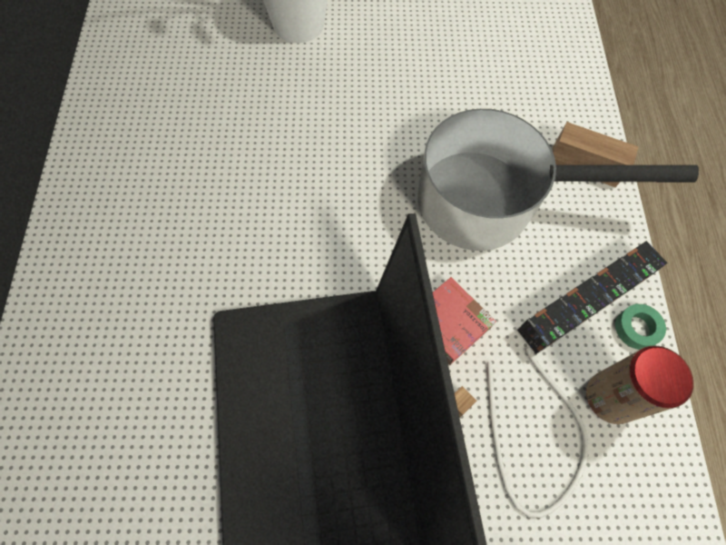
How far into the scene is the can seen at column 641, row 385, counting from the camera? Answer: 55.3 cm
Need to know how much deeper the point at column 366, row 243 is than the block seen at column 464, row 401. Answer: 10.8 cm
At what distance from the camera does the point at column 592, row 31 appear? Answer: 92.0 cm
Can you tell me whether the laptop seen at column 343, row 418 or the point at column 708, row 94 is closer to the camera? Answer: The laptop seen at column 343, row 418
Q: distance between the block seen at column 464, row 401 and the laptop seen at column 343, row 418? Answer: 14.5 cm
